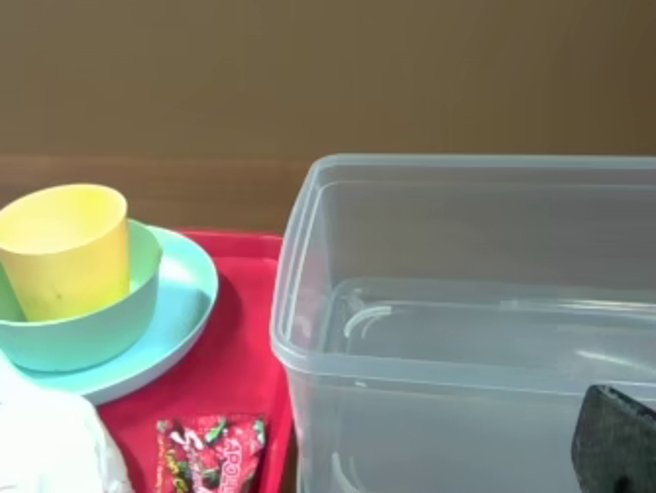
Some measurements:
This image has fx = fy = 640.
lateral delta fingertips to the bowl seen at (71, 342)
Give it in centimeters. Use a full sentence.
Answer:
The sideways correction needed to align the end effector with the bowl seen at (71, 342) is 10.7 centimeters to the left.
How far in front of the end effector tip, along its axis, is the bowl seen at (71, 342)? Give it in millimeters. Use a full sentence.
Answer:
Measured along the approach axis, the fingertips are short of the bowl seen at (71, 342) by 201 millimeters.
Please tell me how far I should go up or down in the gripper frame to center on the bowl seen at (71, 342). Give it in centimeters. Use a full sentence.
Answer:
The TCP, moving up or down in the end effector's frame to center on the bowl seen at (71, 342), needs to go 15.0 centimeters down.
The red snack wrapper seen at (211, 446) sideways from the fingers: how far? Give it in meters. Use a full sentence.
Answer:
In the left-right direction, the red snack wrapper seen at (211, 446) is displaced from the claw by 0.029 meters to the left.
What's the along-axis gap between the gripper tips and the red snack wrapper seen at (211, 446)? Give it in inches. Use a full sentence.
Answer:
In the pointing direction, the distance still to close between the jaws and the red snack wrapper seen at (211, 446) is 6.1 inches.
